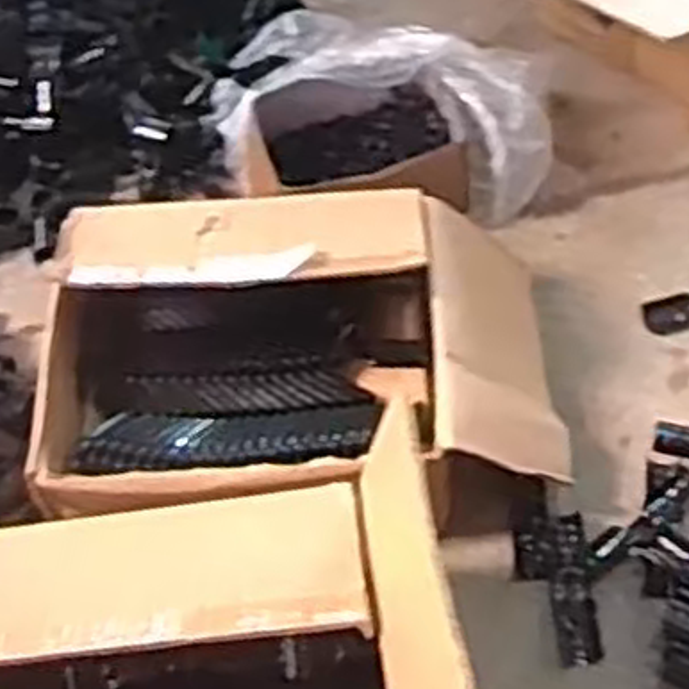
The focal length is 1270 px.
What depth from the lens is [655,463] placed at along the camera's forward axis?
3.539 feet

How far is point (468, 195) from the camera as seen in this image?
4.069 ft

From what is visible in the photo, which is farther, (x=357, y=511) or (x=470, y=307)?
(x=470, y=307)

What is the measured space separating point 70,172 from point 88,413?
306mm

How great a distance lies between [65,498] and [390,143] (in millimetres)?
530

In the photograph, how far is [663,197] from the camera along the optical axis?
1.278m

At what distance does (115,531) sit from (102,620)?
0.082m

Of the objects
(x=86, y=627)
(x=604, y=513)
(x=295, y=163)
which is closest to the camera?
(x=86, y=627)

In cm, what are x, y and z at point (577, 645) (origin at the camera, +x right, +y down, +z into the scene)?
(18.5, 23.9, 98.8)

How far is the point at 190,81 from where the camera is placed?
1361 millimetres

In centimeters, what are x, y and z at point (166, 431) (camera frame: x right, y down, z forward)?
(-14.8, 7.3, 105.6)

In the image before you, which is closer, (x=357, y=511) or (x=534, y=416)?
(x=357, y=511)

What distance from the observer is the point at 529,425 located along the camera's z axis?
1.037 metres

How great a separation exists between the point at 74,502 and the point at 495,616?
0.346m

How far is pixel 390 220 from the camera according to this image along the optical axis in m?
1.091

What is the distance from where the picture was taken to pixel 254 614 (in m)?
0.857

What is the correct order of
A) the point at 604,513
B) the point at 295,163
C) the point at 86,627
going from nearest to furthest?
the point at 86,627
the point at 604,513
the point at 295,163

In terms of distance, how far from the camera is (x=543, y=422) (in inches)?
41.33

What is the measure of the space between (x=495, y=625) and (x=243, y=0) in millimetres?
776

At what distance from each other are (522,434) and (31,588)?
1.325ft

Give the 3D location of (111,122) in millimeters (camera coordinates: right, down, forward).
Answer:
(-236, -223, 1318)

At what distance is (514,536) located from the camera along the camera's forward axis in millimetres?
1046
